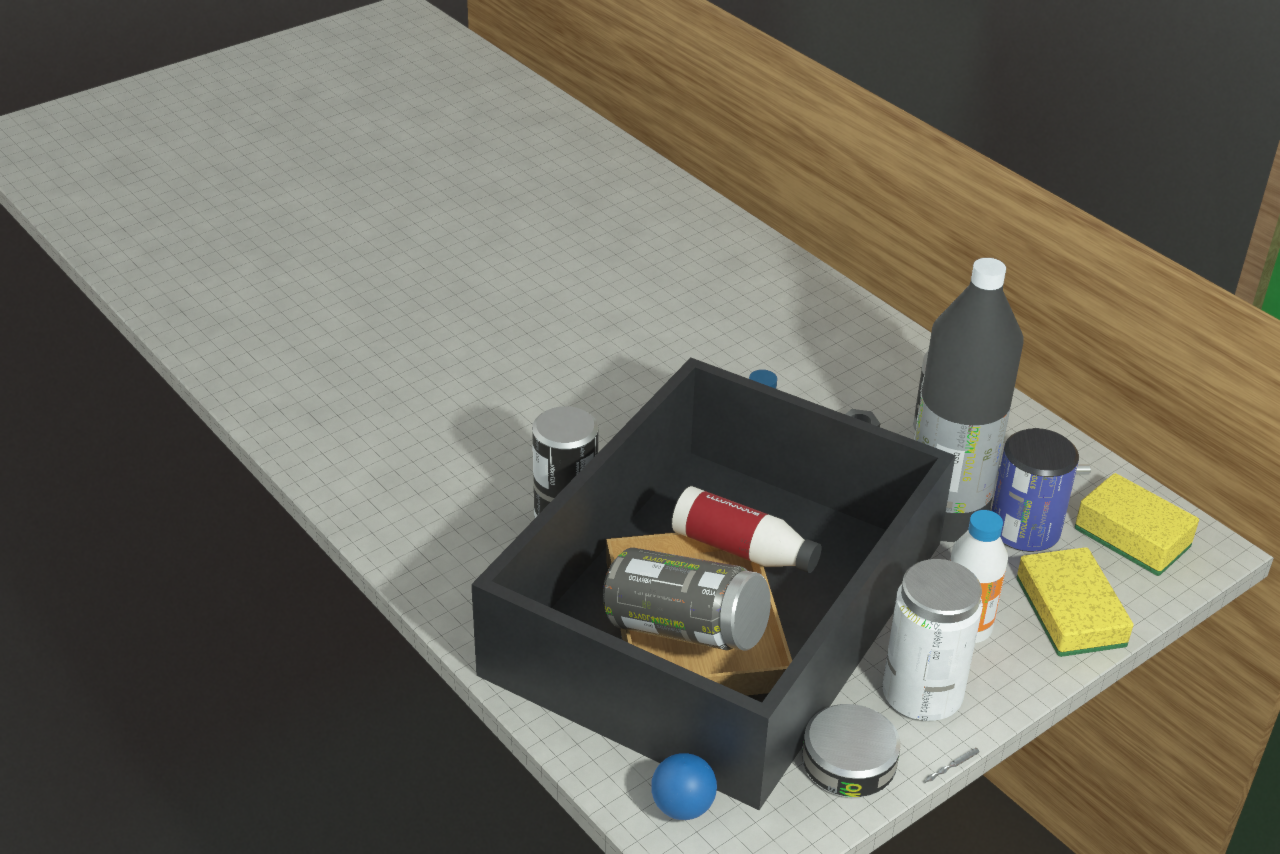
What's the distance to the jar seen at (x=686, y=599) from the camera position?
Looks like 1.54 m.
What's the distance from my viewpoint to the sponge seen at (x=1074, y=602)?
The camera is 1.67 m from the sponge seen at (x=1074, y=602).
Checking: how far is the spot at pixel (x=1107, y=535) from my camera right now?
About 1.77 m from the camera.
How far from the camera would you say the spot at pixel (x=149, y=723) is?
2.57 m from the camera.
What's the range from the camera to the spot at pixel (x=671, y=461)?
1.84 m.
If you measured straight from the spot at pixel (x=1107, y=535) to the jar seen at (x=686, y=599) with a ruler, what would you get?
Around 0.50 m, point to point.
